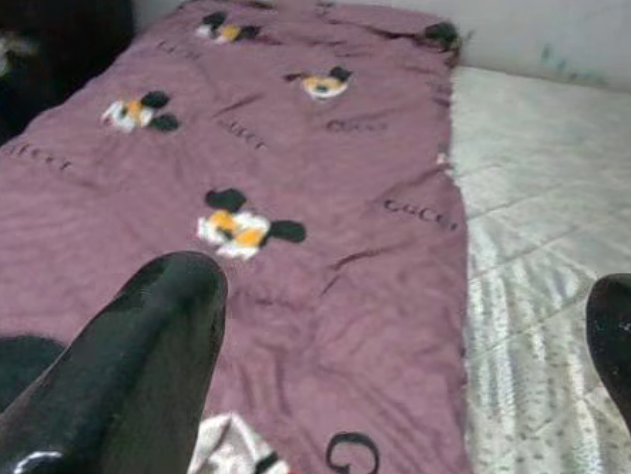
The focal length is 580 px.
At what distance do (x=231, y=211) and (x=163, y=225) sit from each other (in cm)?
8.1

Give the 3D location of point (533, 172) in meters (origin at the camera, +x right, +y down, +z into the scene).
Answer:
(0.349, -0.103, 0.905)

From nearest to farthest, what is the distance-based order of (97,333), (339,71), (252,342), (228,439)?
(97,333) < (228,439) < (252,342) < (339,71)

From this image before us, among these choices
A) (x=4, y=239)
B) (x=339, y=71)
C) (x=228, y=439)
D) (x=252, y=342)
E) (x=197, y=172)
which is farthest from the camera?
(x=339, y=71)

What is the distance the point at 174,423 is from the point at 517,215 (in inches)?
30.56

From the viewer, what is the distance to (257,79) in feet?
3.396

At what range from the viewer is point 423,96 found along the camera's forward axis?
1.032 metres

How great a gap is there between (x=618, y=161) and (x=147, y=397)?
1066mm

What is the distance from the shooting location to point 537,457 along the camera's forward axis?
47.4 centimetres

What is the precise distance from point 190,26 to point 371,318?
86.9 cm

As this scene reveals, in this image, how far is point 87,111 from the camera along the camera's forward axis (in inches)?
35.88

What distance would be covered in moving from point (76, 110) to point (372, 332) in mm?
620

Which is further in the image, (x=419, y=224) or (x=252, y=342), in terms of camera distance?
(x=419, y=224)

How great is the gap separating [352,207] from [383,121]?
0.265 m

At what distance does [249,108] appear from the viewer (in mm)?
941

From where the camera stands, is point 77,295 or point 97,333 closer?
point 97,333

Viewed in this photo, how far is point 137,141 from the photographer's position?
84.3 cm

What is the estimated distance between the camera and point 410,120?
94.9cm

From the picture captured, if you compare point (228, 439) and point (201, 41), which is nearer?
point (228, 439)

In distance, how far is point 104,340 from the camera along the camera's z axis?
0.072 m

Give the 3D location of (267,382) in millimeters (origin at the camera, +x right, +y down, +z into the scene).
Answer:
(-40, 123, 495)

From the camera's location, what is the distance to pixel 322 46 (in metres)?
1.171

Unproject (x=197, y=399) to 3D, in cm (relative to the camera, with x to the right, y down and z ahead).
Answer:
(-1.8, 2.5, 9.2)
